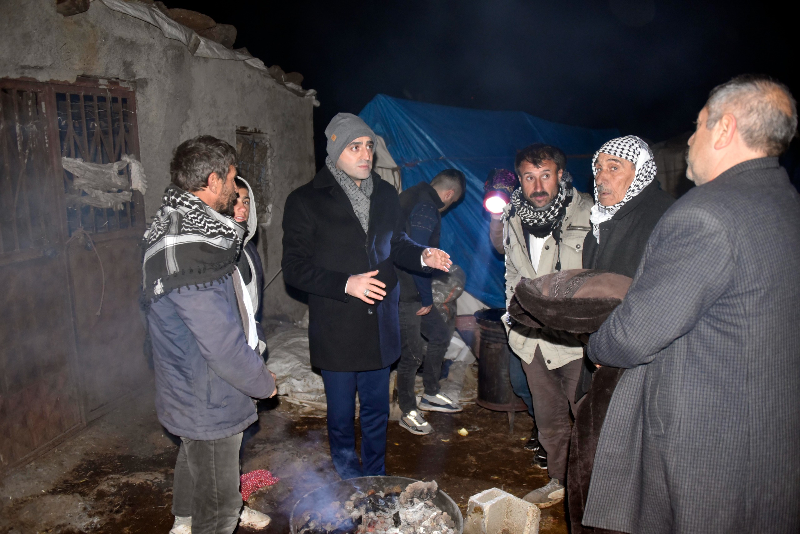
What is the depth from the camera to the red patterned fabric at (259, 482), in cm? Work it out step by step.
Edge pixels: (242, 499), (279, 478)
Actual size across the view ≈ 29.3 cm
Size in pixels = √((279 - 242)² + (499 - 478)²) = 43 px
Focal length ≈ 520 px
Depth = focal length × actual size / size in pixels = 520 × 29.3 / 43 = 354.3 cm
